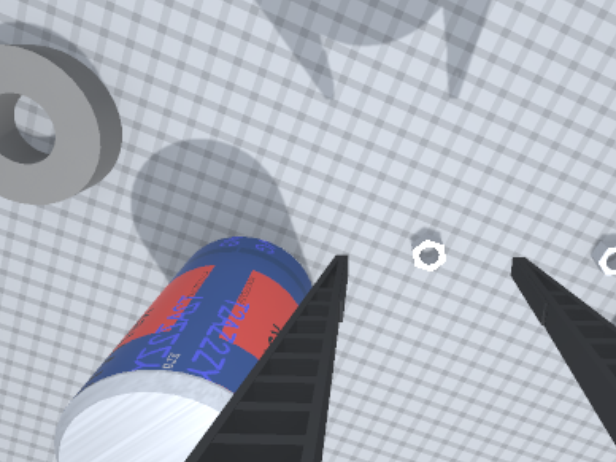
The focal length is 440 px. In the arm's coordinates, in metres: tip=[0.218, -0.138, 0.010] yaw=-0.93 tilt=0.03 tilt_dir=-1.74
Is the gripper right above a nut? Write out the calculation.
Nut: at (427, 261)
Where the gripper would land: (405, 181)
Error right in the picture ~ 0.013 m
Error up in the picture ~ -0.042 m
Picture right, in the arm's axes = (cos(yaw), sin(yaw)) = (cos(-0.93), sin(-0.93)) = (0.598, -0.802)
Picture up, in the arm's axes = (-sin(yaw), cos(yaw)) = (0.802, 0.598)
Move = error right * picture right + error up * picture up = 0.013 * (0.598, -0.802) + (-0.042) * (0.802, 0.598) = (-0.026, -0.036) m
Goal = tip + move = (0.218, -0.138) + (-0.026, -0.036) = (0.192, -0.174) m
Distance to move = sqrt((-0.026)**2 + (-0.036)**2) = 0.044 m
Lined up (within 0.02 m)? 0.044 >= 0.02, so no
